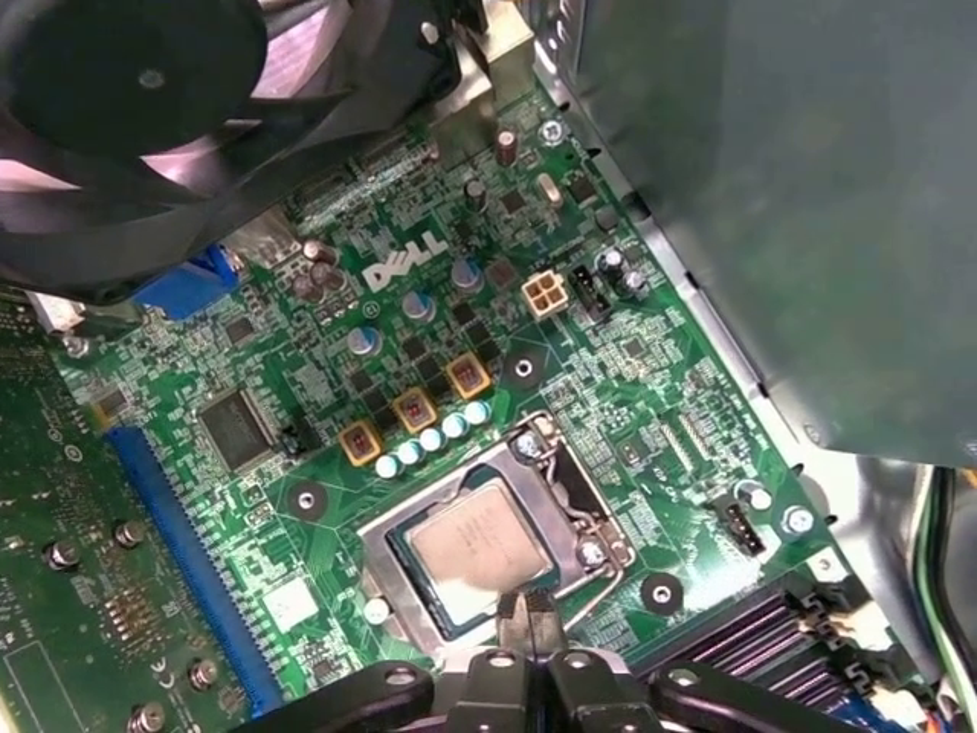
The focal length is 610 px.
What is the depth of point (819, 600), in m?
0.152
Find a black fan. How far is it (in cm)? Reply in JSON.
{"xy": [113, 84], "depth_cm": 8.3}
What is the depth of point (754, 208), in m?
0.127
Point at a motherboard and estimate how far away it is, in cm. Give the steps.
Pixel: (455, 400)
Edge pixels: (197, 599), (688, 314)
Size in pixels = √((688 - 197)² + (599 - 314)²) = 568 px
Physical size ≈ 16.1 cm
Depth = focal length × physical size / size in pixels = 610 × 16.1 / 568 = 17.3 cm
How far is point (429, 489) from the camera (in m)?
0.170
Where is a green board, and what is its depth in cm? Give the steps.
Pixel: (643, 397)
Edge pixels: (230, 587), (676, 295)
Size in pixels = √((676 - 230)² + (587 - 295)²) = 533 px
Physical size ≈ 15.6 cm
Depth = focal length × physical size / size in pixels = 610 × 15.6 / 533 = 17.9 cm
